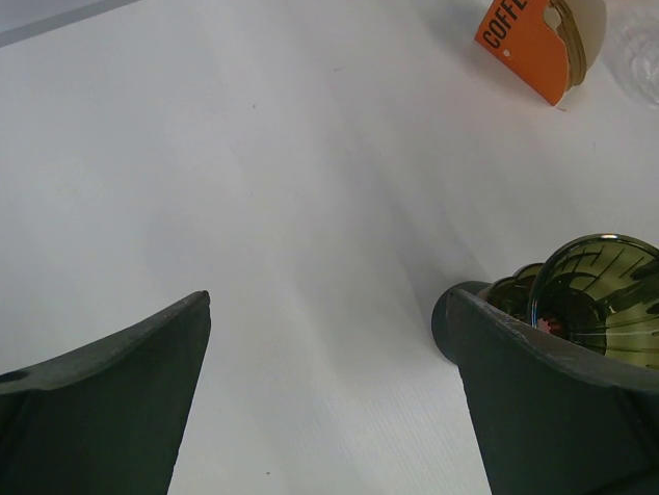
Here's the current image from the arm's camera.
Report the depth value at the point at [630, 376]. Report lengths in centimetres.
6.9 centimetres

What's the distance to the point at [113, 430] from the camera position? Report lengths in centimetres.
8.4 centimetres

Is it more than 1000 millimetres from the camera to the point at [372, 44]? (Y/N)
N

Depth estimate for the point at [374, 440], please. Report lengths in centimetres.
39.1 centimetres

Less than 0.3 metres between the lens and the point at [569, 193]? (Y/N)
N

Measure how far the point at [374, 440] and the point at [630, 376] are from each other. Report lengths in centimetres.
36.2 centimetres

